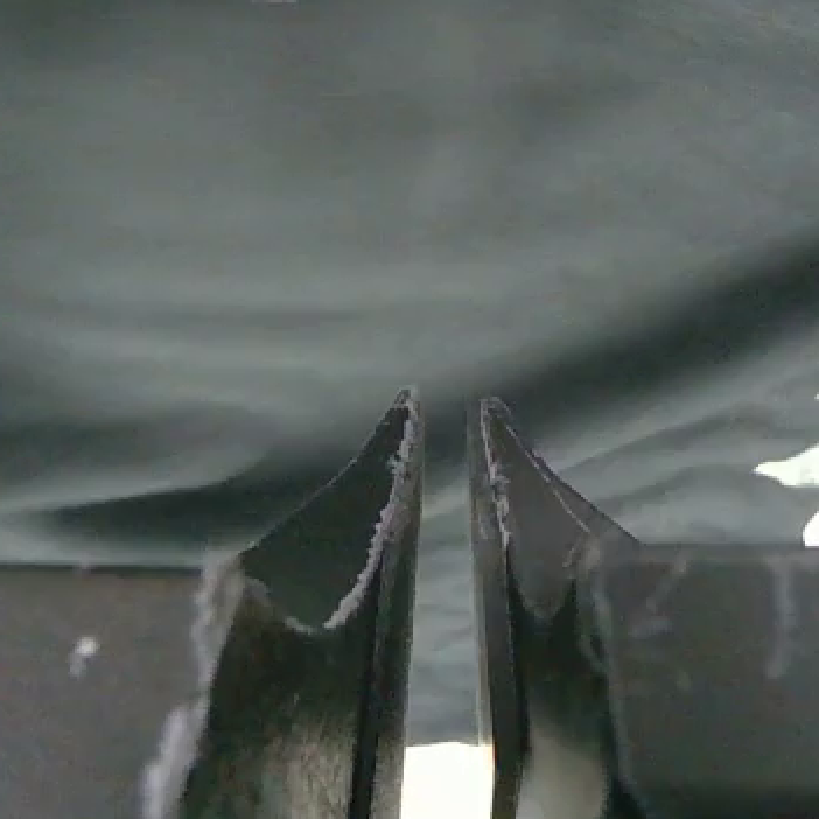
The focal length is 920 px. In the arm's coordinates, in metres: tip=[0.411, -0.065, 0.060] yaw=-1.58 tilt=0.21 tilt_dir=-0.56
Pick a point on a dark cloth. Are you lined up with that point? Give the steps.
Dark cloth: at (206, 89)
Spot straight below the gripper: (428, 249)
Gap right in the image ~ -0.036 m
Gap up in the image ~ 0.038 m
Image right, in the arm's axes = (cos(yaw), sin(yaw)) = (cos(-1.58), sin(-1.58)) = (-0.009, -1.000)
Image up, in the arm's axes = (-sin(yaw), cos(yaw)) = (1.000, -0.009)
Move = gap right * image right + gap up * image up = -0.036 * (-0.009, -1.000) + 0.038 * (1.000, -0.009) = (0.038, 0.036) m
Goal = tip + move = (0.411, -0.065) + (0.038, 0.036) = (0.449, -0.029) m
Distance to move = sqrt(0.038**2 + 0.036**2) = 0.052 m
Lined up (within 0.02 m)? 0.052 >= 0.02, so no
